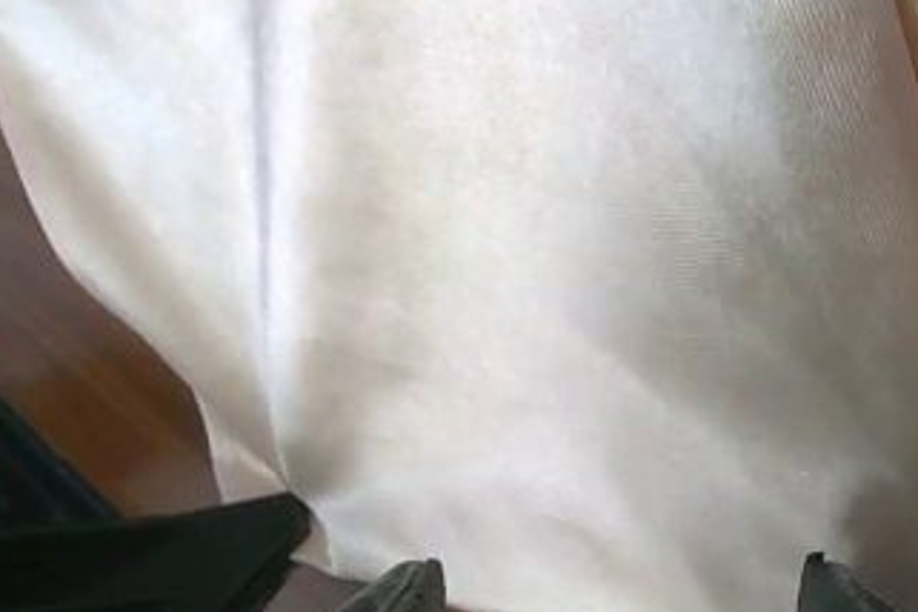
I need to move sideways to line up with the cloth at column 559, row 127, and the move is 8 millimeters left.
Looking down the gripper's axis, the fingertips are behind the cloth by 52 millimeters.
